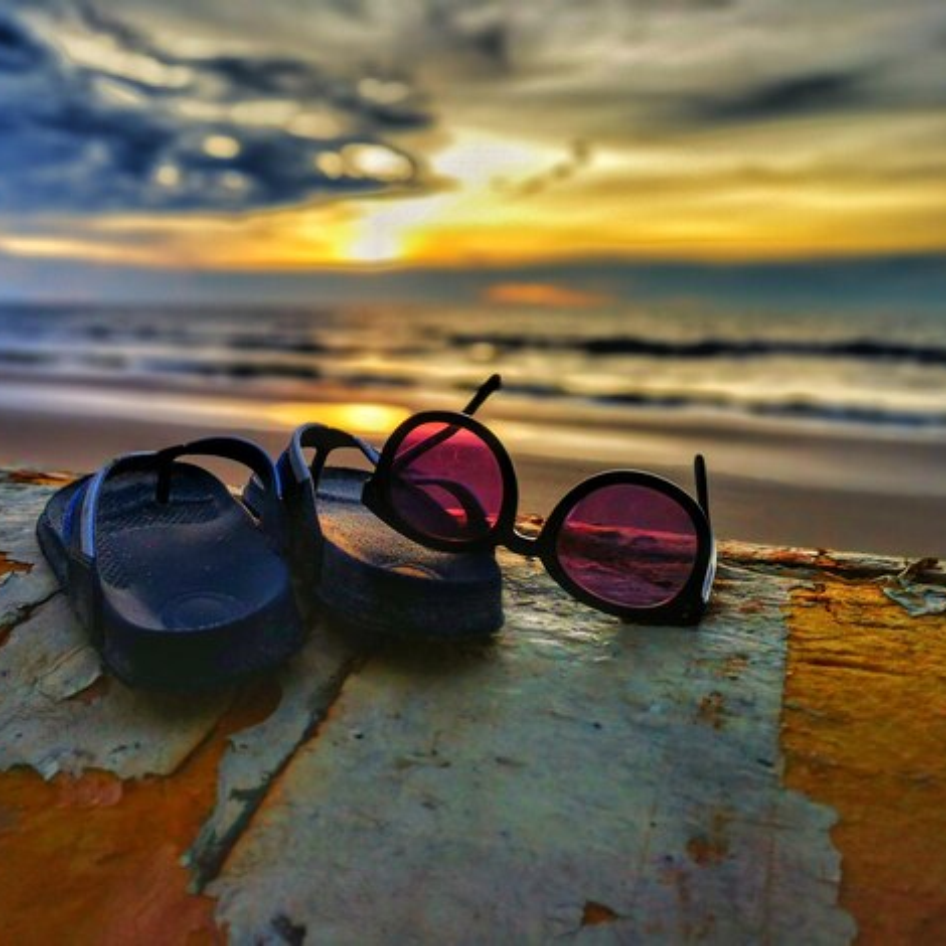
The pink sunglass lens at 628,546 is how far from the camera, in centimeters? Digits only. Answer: 43.4
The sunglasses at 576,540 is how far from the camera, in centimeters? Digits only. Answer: 43.4
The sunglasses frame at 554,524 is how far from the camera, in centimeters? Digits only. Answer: 42.8
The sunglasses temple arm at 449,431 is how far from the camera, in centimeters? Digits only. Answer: 44.8
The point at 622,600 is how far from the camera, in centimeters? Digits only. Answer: 42.9
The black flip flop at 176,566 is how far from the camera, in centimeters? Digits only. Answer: 40.7
